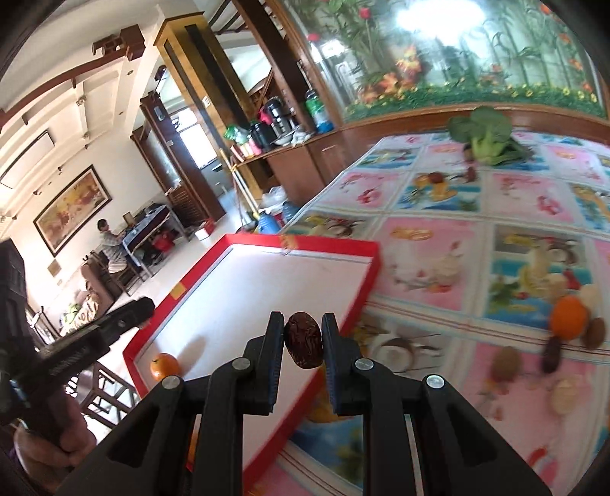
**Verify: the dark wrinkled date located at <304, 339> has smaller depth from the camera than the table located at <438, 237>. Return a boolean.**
True

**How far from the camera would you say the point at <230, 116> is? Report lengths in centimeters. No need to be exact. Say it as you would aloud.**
One hundred seventy-six centimetres

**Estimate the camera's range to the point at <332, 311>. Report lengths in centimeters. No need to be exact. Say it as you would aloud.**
Twenty-one centimetres

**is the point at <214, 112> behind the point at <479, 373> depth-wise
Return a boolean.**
True

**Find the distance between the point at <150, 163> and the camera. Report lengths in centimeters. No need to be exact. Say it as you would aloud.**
Three hundred seventy-five centimetres

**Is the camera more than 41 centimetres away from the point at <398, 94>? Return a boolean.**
True

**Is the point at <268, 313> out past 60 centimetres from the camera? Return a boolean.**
False

